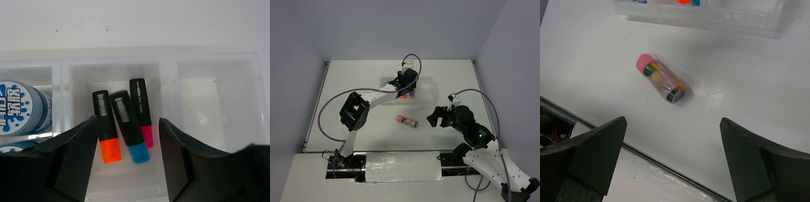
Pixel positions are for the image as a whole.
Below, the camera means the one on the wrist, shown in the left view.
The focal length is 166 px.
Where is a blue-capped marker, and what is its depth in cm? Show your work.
Position in the image: (129, 130)
Edge pixels: (117, 91), (141, 162)
Apparent span = √((141 − 117)² + (162 − 91)²) = 75 px
Real span ≈ 10.0 cm
Depth = focal length × real span / apparent span = 166 × 10.0 / 75 = 22.1 cm
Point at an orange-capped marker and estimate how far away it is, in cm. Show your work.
Position in the image: (106, 134)
Edge pixels: (99, 91), (113, 162)
Apparent span = √((113 − 99)² + (162 − 91)²) = 72 px
Real span ≈ 9.9 cm
Depth = focal length × real span / apparent span = 166 × 9.9 / 72 = 22.8 cm
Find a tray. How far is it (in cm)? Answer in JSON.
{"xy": [219, 59], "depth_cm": 20.4}
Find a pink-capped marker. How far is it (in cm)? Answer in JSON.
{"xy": [140, 112], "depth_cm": 24.3}
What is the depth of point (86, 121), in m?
0.128
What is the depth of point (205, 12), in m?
0.297
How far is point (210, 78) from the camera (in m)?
0.279
